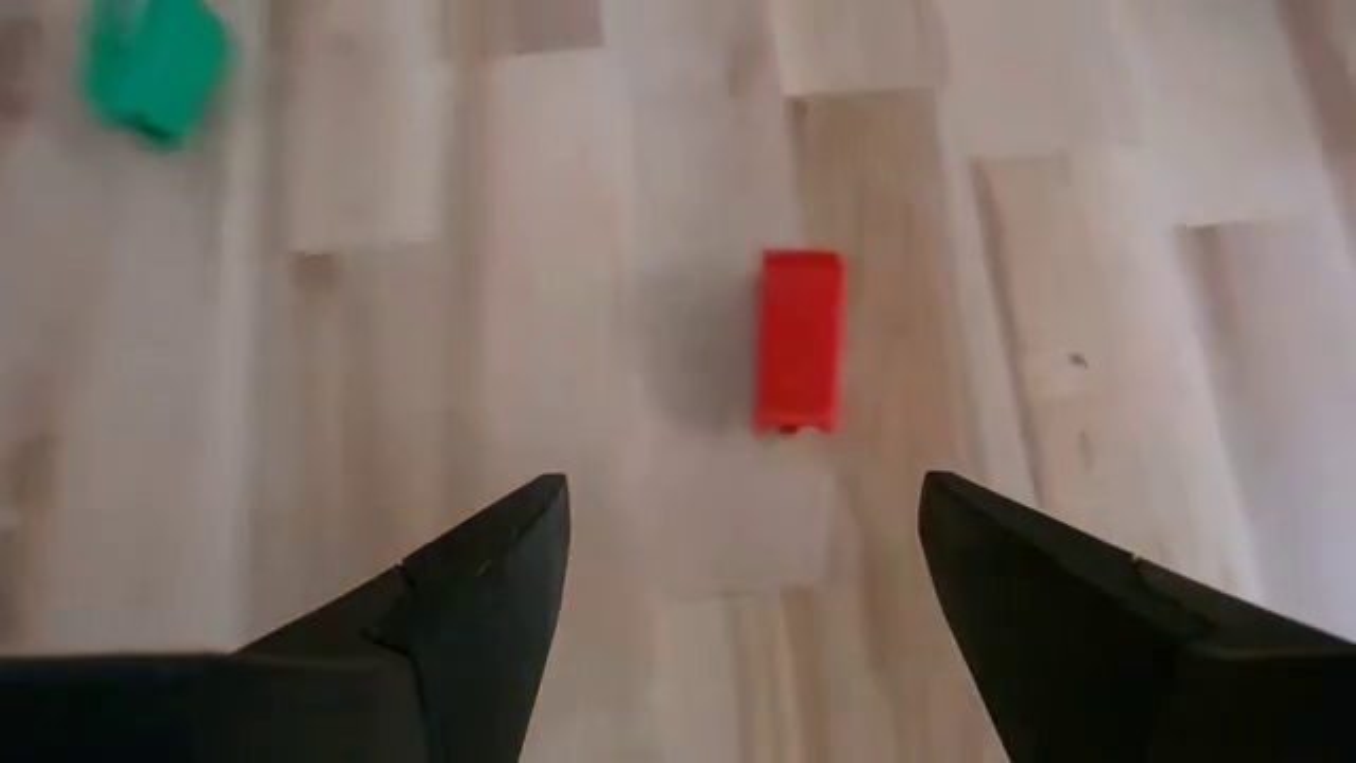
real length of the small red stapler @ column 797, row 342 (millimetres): 38
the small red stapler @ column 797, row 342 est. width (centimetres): 2
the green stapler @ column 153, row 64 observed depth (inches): 6
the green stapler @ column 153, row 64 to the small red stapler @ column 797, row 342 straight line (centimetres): 16
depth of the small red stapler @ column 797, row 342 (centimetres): 14
